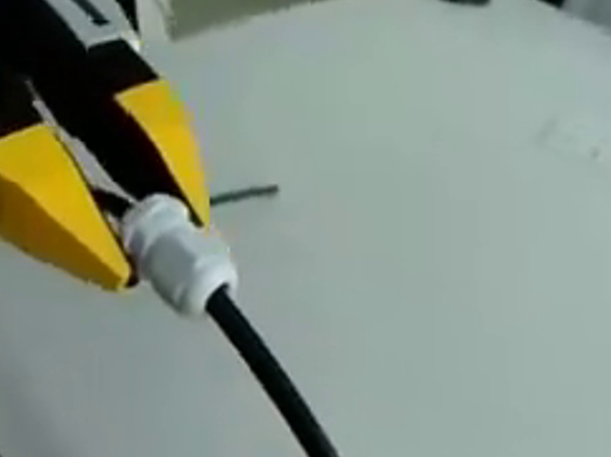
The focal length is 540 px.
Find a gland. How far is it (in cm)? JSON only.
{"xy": [188, 271], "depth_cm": 11.1}
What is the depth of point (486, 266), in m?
0.399
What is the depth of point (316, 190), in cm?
43.7
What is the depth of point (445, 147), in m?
0.509
